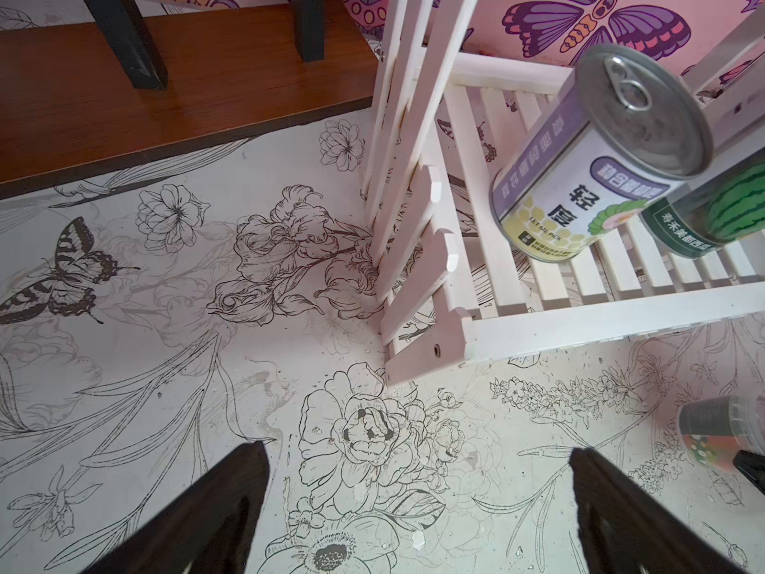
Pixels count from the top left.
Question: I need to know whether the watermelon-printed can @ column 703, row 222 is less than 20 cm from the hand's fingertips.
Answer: No

